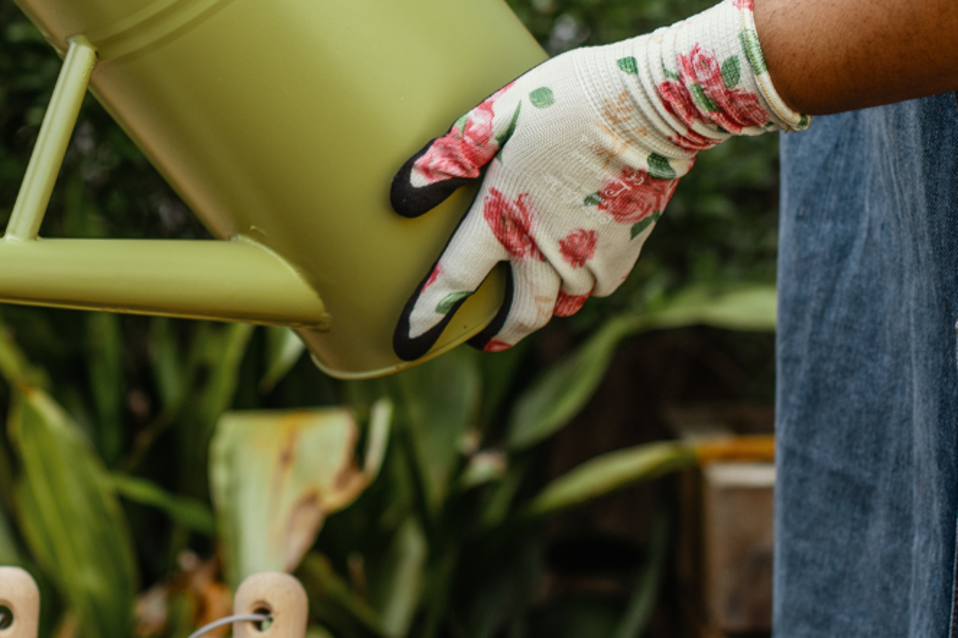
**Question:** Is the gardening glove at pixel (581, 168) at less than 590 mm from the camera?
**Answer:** No.

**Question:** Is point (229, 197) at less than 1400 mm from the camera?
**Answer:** Yes.

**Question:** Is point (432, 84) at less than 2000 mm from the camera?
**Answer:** Yes.

